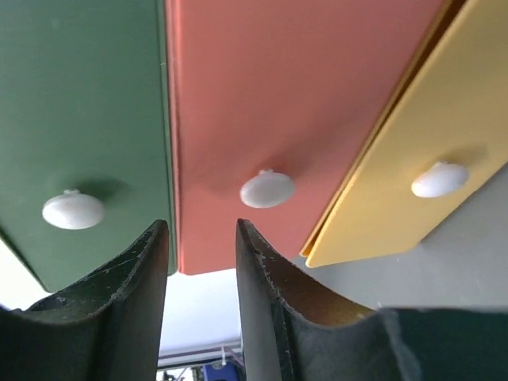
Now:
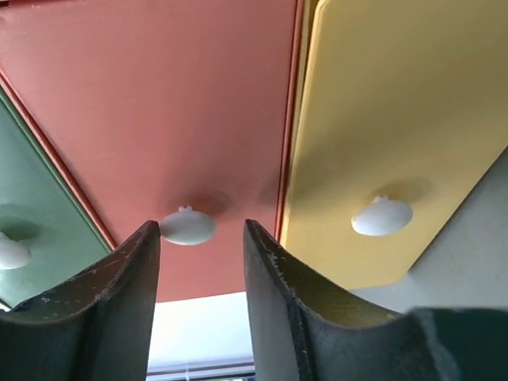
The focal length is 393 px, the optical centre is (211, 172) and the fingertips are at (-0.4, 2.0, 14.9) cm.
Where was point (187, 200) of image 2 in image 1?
[275, 161]
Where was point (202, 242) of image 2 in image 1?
[277, 205]
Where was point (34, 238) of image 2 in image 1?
[109, 197]
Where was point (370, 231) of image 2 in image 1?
[428, 193]
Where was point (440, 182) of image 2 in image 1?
[492, 148]
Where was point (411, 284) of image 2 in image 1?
[423, 253]
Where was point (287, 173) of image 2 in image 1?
[375, 136]
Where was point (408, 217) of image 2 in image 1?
[464, 179]
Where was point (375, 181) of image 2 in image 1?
[442, 146]
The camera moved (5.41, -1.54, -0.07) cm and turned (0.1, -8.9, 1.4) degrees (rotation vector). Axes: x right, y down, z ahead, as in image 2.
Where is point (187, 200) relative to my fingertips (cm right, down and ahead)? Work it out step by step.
In image 1: (275, 161)
Lens distortion: small
With the camera's turn undone = (275, 161) rotated by (-0.1, 8.9, -1.4) degrees = (340, 159)
Shift in x = 340 - 187 = 153 px
Pixels from centre = 340 - 211 = 129 px
Depth = (focal length · move right - pixels from centre · move ahead) / shift = (393 · 5.41 - 129 · (-0.07)) / 153 = (2126.13 - (-9.03)) / 153 = 2135.16 / 153 = 14.0 cm
Right of the camera = (x - centre x) · depth / focal length = (187 - 211) · 14.0 / 393 = -0.9 cm
Down from the camera = (y - centre y) · depth / focal length = (200 - 172) · 14.0 / 393 = 1.0 cm
Offset = (right, down, depth) - fingertips = (-0.9, 1.0, 14.0) - (-0.4, 2.0, 14.9) = (-0.5, -1.0, -0.9) cm
Between the fingers? maybe
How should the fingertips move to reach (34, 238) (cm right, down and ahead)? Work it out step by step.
In image 1: (109, 197)
Lens distortion: small
With the camera's turn undone = (109, 197) rotated by (-0.1, 8.9, -1.4) degrees = (173, 199)
Shift in x = 173 - 34 = 139 px
Pixels from centre = 173 - 211 = -38 px
Depth = (focal length · move right - pixels from centre · move ahead) / shift = (393 · 5.41 - (-38) · (-0.07)) / 139 = (2126.13 - 2.66) / 139 = 2123.47 / 139 = 15.3 cm
Right of the camera = (x - centre x) · depth / focal length = (34 - 211) · 15.3 / 393 = -6.9 cm
Down from the camera = (y - centre y) · depth / focal length = (238 - 172) · 15.3 / 393 = 2.6 cm
Offset = (right, down, depth) - fingertips = (-6.9, 2.6, 15.3) - (-0.4, 2.0, 14.9) = (-6.5, 0.6, 0.4) cm
Between the fingers? no
